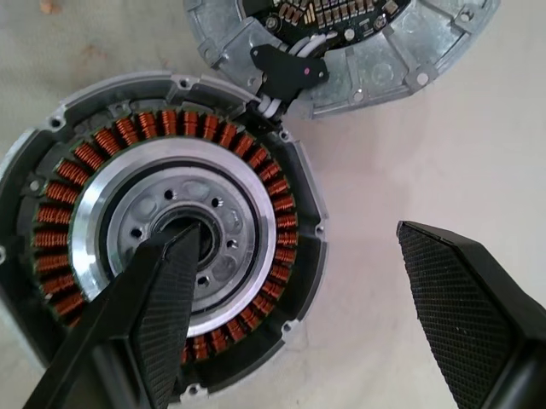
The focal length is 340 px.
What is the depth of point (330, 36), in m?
0.092
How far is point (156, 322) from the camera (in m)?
0.064
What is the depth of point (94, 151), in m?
0.087
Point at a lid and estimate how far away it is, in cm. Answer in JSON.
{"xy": [387, 47], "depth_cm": 9.1}
